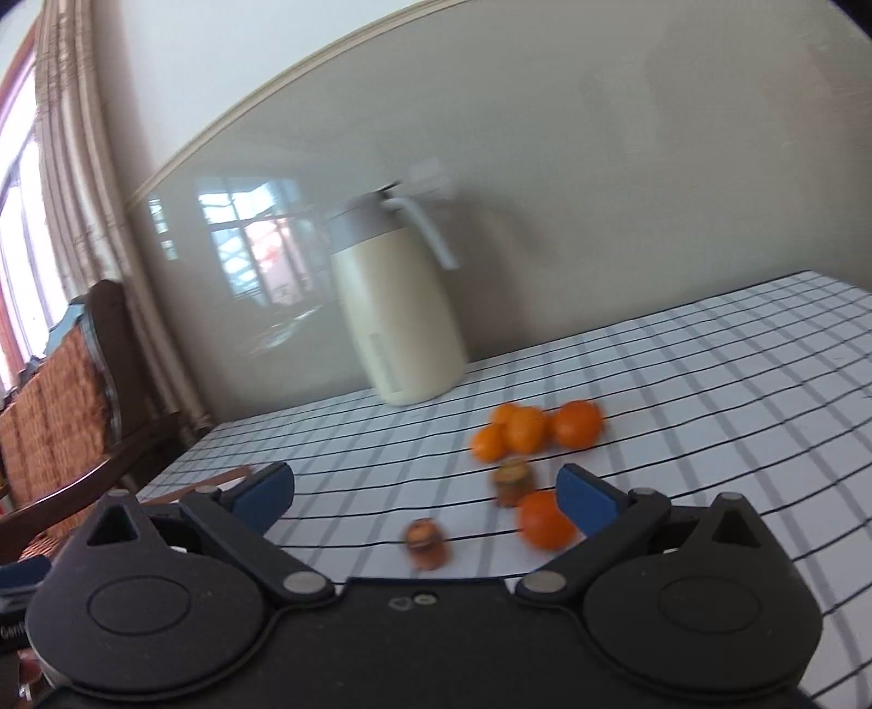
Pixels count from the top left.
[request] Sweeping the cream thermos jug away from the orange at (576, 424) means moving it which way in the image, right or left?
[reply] left
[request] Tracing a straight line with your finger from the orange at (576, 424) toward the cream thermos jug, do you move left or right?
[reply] left
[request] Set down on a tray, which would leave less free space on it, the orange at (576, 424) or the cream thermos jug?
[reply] the cream thermos jug
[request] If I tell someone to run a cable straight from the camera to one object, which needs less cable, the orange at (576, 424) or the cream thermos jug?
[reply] the orange
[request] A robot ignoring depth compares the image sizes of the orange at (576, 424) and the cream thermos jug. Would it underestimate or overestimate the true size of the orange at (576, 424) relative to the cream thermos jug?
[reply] overestimate
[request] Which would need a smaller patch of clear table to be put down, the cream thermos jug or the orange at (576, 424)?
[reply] the orange
